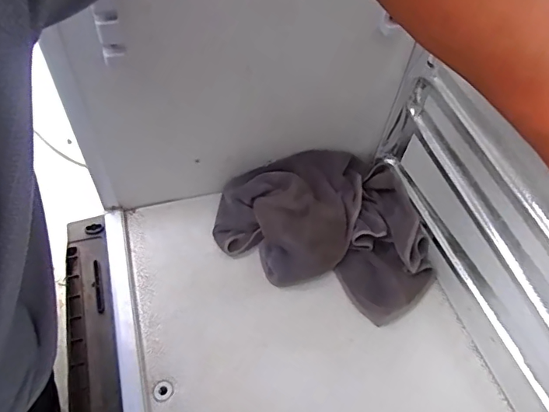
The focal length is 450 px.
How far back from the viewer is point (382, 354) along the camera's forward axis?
20.85 inches

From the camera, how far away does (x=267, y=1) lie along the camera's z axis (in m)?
0.44

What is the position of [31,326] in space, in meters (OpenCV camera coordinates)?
(-0.231, 0.114, 0.424)

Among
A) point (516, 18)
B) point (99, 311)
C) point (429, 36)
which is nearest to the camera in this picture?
point (516, 18)

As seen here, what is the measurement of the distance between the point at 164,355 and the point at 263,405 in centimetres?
12.5

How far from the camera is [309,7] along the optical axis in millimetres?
451

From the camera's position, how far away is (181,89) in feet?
1.69

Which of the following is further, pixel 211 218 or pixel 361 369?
pixel 211 218

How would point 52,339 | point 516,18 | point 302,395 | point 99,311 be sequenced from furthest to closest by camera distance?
point 99,311 > point 302,395 > point 52,339 > point 516,18

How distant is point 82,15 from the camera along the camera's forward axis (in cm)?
39.7

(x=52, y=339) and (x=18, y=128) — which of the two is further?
(x=52, y=339)

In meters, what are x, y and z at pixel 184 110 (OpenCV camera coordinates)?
(-0.108, -0.115, 0.539)

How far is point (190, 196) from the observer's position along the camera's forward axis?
63.6 cm

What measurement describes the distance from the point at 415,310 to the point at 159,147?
383 mm

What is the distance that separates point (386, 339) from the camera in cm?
54.0

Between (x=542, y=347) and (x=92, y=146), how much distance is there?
1.728ft

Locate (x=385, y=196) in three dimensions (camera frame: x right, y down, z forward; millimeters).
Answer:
(159, -14, 639)

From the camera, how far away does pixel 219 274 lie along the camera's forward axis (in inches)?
23.04

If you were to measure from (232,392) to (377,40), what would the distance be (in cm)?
43.0

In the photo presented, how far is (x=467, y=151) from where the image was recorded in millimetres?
487

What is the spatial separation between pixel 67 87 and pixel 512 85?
405mm

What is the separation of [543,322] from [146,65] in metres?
0.48
